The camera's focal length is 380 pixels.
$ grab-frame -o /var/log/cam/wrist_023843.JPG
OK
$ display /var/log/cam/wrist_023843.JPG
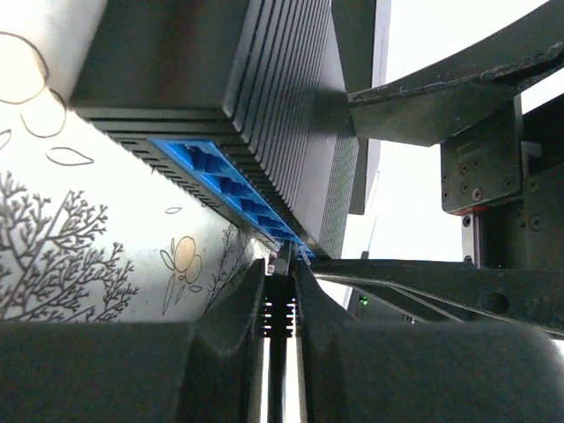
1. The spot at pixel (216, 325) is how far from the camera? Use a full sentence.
The spot at pixel (216, 325) has a depth from the camera of 8.1 centimeters.
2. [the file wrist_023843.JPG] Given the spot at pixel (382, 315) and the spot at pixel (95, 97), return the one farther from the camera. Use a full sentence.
When the spot at pixel (382, 315) and the spot at pixel (95, 97) are compared by camera distance, the farther is the spot at pixel (382, 315).
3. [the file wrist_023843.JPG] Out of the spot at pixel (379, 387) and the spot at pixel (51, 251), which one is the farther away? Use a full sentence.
Looking at the spot at pixel (379, 387) and the spot at pixel (51, 251), the one further back is the spot at pixel (51, 251).
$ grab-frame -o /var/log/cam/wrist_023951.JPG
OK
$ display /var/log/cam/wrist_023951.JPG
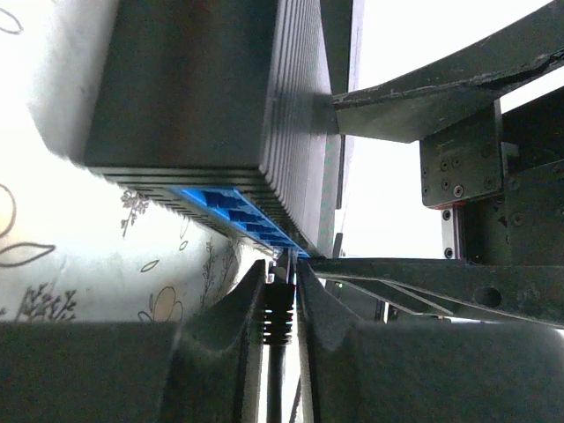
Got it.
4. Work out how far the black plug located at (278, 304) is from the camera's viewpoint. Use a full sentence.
The depth of the black plug located at (278, 304) is 12.9 centimeters.
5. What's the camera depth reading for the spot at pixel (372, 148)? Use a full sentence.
The distance between the lens and the spot at pixel (372, 148) is 71.9 centimeters.
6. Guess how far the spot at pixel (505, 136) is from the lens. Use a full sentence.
The spot at pixel (505, 136) sits 17.3 centimeters from the camera.
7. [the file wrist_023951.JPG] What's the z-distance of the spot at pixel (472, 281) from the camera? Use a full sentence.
The distance from the camera to the spot at pixel (472, 281) is 13.7 centimeters.
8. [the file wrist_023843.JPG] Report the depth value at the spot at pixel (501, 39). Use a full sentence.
The depth of the spot at pixel (501, 39) is 14.1 centimeters.
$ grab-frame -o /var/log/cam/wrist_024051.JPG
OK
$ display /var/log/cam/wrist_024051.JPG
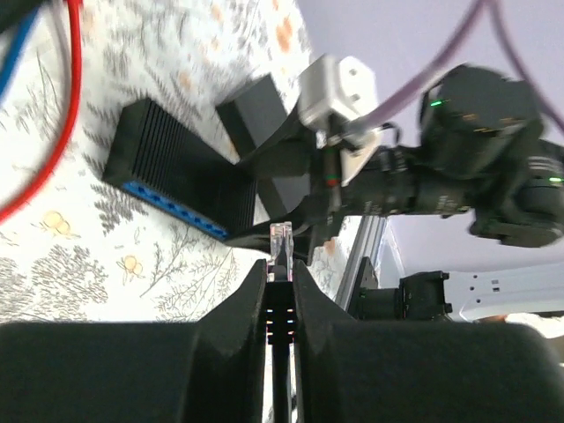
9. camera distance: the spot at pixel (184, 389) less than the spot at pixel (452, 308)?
yes
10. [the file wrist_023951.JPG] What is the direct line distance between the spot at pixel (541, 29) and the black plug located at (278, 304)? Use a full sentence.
distance from the spot at pixel (541, 29) to the black plug located at (278, 304) is roughly 13.5 centimeters
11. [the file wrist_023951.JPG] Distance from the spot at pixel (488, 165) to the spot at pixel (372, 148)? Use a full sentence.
distance from the spot at pixel (372, 148) to the spot at pixel (488, 165) is roughly 56.5 centimeters
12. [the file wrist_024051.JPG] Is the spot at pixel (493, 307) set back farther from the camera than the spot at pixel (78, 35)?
yes
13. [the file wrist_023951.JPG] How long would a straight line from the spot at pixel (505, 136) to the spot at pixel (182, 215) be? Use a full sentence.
Going straight from the spot at pixel (505, 136) to the spot at pixel (182, 215) covers 15.3 centimeters.
